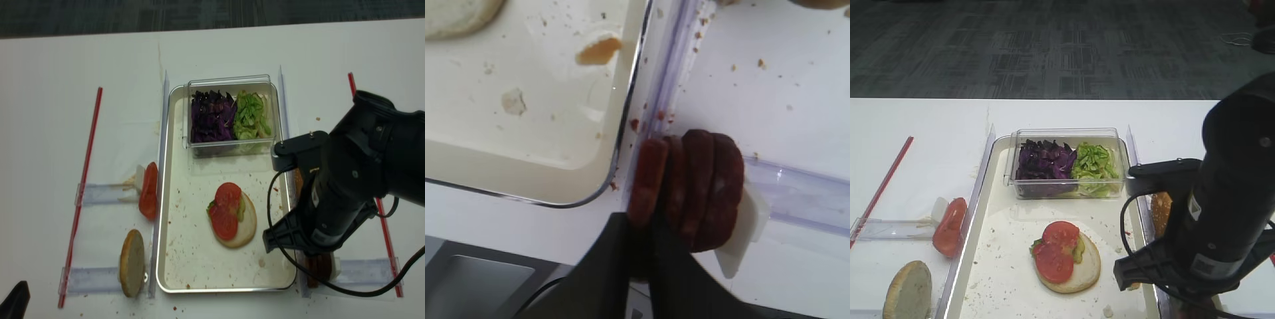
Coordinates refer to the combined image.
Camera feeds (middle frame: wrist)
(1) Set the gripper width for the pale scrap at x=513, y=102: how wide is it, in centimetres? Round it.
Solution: 1 centimetre
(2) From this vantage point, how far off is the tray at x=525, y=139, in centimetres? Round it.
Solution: 18 centimetres
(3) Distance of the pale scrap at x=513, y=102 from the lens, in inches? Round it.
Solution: 7 inches
